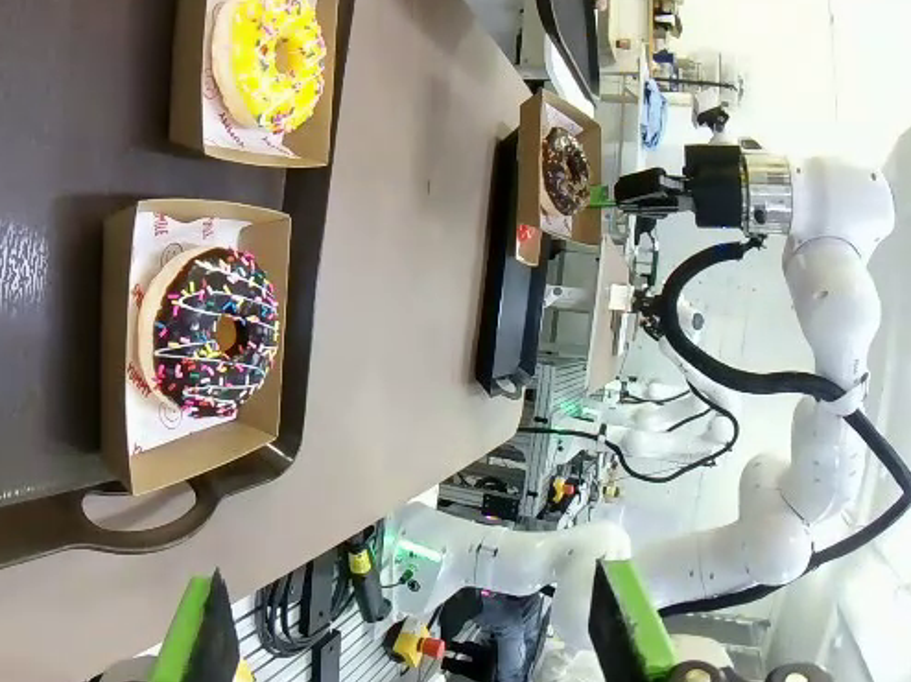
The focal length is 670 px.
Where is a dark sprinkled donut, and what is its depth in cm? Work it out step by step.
Location: (205, 376)
Edge pixels: (215, 249), (215, 415)
Apparent size = 415 - 249 = 166 px
Physical size ≈ 9.2 cm
Distance from the camera = focal length * physical size / apparent size = 670 * 9.2 / 166 = 37.1 cm
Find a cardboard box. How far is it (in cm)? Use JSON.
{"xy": [194, 454], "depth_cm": 36.0}
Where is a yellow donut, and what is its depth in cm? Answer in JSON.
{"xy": [268, 35], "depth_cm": 33.9}
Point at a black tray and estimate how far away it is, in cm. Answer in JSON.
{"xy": [54, 128], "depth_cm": 26.7}
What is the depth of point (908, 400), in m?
3.000
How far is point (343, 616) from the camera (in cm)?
98.1
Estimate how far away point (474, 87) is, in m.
0.771
